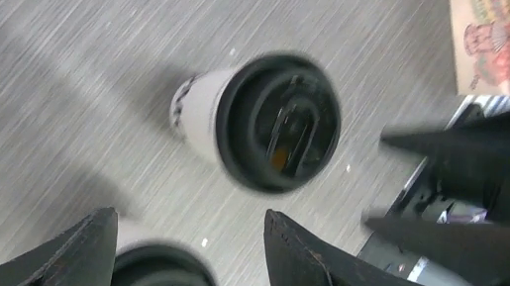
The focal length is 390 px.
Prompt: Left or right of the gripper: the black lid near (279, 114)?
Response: To center on the black lid near (279, 114), the arm must translate right.

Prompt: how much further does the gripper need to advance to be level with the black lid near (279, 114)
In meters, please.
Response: Depth-wise, along the approach, the black lid near (279, 114) lies in front of the fingers by 0.083 metres.

